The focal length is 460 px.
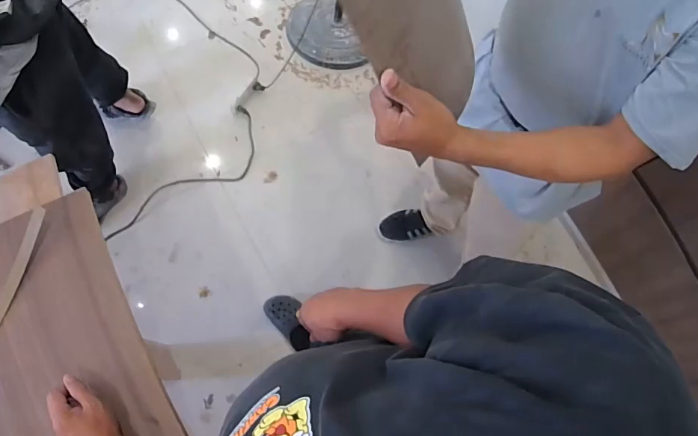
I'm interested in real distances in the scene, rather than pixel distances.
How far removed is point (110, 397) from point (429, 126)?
1.798 ft

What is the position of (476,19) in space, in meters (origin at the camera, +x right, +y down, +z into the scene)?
(0.423, -0.607, 1.328)

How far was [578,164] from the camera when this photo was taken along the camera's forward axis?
49.3cm

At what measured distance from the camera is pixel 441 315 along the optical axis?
405 mm

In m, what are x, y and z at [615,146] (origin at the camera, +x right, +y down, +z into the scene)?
(0.325, -0.070, 0.486)

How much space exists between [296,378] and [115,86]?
3.892ft

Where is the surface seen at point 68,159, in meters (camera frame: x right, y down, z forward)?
(-0.704, -0.127, 1.005)

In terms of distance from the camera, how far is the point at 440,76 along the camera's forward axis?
1.708ft

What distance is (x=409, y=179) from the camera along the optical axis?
5.546 feet

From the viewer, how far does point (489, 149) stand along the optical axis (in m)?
0.488

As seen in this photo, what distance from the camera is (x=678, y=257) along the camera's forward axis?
1.181m

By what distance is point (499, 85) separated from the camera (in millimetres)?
729

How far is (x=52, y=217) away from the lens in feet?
2.007

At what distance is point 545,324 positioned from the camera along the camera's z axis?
0.815 feet
